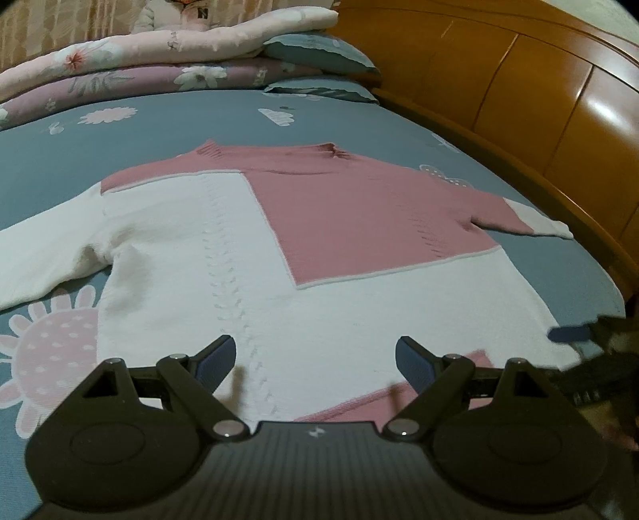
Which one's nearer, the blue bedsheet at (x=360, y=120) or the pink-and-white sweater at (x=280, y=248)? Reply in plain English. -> For the blue bedsheet at (x=360, y=120) versus the pink-and-white sweater at (x=280, y=248), closer to the camera is the pink-and-white sweater.
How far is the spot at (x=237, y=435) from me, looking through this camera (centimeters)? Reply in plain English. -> Measured from the camera, the spot at (x=237, y=435) is 6 cm away.
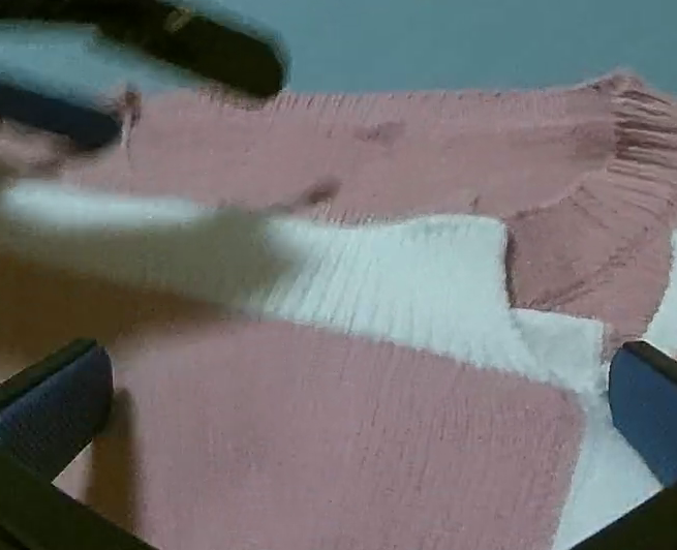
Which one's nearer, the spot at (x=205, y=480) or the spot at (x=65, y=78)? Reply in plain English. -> For the spot at (x=205, y=480) versus the spot at (x=65, y=78), closer to the camera is the spot at (x=205, y=480).
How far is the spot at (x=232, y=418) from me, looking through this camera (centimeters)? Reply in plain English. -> Measured from the camera, the spot at (x=232, y=418) is 15 cm away.
